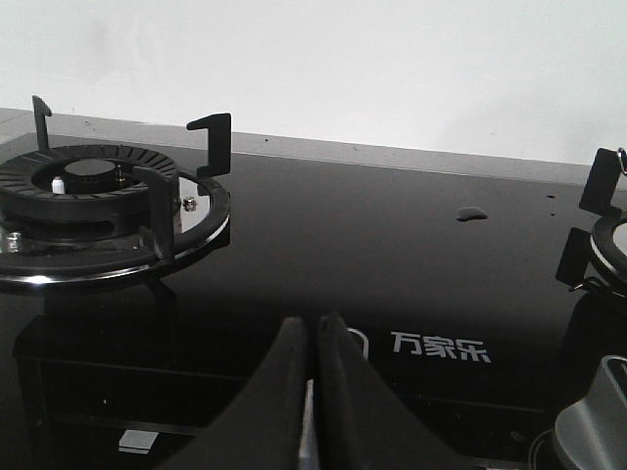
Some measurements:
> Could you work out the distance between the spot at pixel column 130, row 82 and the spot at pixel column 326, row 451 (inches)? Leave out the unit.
21.0
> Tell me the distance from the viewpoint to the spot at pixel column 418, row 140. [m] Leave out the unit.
0.554
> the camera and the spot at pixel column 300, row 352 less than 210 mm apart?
yes
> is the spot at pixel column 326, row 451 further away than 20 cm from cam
no
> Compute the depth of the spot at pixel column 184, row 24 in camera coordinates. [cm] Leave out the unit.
51.4
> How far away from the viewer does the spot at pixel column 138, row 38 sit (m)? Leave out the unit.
0.522
